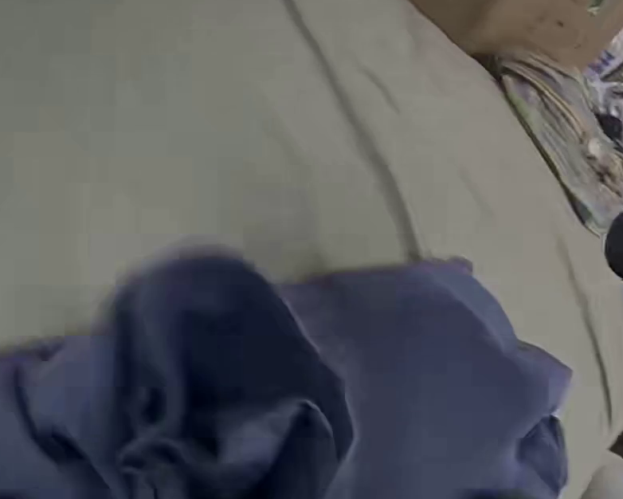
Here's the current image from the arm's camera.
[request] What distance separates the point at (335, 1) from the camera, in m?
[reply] Approximately 0.595 meters.
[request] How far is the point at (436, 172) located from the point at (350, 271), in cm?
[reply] I'd say 19.7 centimeters.
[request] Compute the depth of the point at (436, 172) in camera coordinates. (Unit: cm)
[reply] It's about 42.2 centimeters away.
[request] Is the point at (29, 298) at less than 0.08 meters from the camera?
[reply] no
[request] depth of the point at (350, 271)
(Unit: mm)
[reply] Maybe 273 millimeters.
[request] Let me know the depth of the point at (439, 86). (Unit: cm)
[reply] Looks like 56.6 centimeters.
